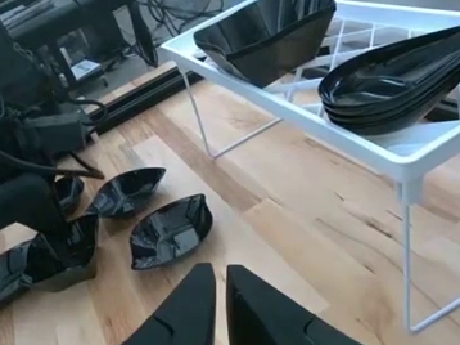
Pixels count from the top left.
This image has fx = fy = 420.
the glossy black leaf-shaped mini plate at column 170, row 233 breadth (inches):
3.5
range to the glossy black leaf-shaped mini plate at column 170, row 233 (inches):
16.7
